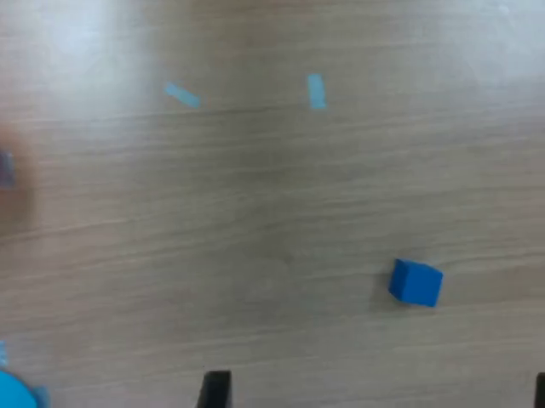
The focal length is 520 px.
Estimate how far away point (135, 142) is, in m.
0.356
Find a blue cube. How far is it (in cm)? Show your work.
Position in the image: (415, 284)
Opposite edges: (392, 277), (439, 289)
Span in pixels = √((439 − 392)² + (289 − 277)²) = 49 px
Real span ≈ 3.3 cm
Depth = focal length × real span / span in pixels = 520 × 3.3 / 49 = 35.0 cm
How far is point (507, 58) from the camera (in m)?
0.371
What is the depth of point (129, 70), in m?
0.350
